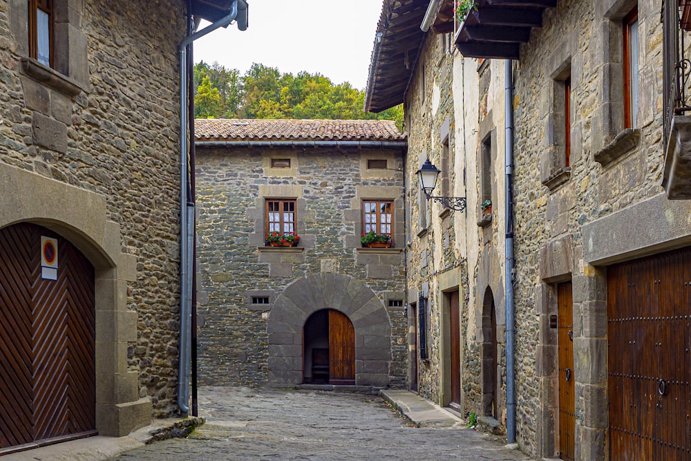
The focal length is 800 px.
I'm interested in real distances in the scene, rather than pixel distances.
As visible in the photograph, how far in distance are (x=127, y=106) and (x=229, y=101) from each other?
26019 millimetres

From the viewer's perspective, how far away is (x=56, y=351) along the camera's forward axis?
7.25 m

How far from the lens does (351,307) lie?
17.1m

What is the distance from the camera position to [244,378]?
16.9m

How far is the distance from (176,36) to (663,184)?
22.2ft

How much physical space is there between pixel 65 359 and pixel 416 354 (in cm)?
926

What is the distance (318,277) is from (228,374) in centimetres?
281

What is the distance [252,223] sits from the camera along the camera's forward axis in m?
17.3

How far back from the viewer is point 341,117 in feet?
102

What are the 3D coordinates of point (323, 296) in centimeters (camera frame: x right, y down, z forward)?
(-47, 140, 1716)

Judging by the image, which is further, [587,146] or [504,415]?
[504,415]

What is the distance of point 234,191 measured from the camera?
17.3 m

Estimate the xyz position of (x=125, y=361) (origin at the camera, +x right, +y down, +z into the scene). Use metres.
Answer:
(-2.18, 1.30, 7.96)

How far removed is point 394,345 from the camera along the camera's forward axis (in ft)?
55.7

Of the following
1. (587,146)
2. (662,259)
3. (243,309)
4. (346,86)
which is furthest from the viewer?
(346,86)

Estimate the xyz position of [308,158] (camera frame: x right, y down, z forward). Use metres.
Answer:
(-0.80, -1.56, 17.38)

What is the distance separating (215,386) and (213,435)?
8.00 m

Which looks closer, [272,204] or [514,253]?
[514,253]

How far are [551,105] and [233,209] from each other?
1102 centimetres

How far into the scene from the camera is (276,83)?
113ft

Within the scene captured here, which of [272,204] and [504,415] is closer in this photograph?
[504,415]

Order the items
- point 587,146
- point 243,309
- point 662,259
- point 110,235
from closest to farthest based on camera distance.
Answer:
point 662,259 < point 587,146 < point 110,235 < point 243,309

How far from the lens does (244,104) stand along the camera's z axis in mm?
33562
